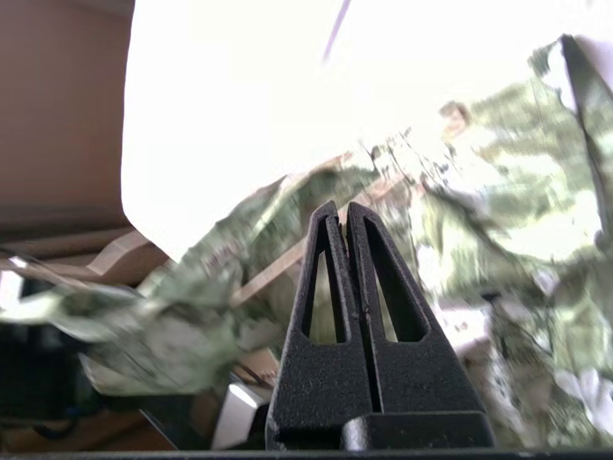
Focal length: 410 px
Are the camera and the spot at pixel (15, 57) separated by more than 61 centimetres? Answer: yes
Estimate depth: the spot at pixel (416, 208). Answer: 33.6 centimetres
Find the depth of the spot at pixel (532, 144). Answer: 29.7 centimetres
How far back from the lens is the spot at pixel (62, 175)? Answer: 133.8 centimetres
What is the distance between the camera and the spot at pixel (436, 110)? Answer: 34.6 centimetres
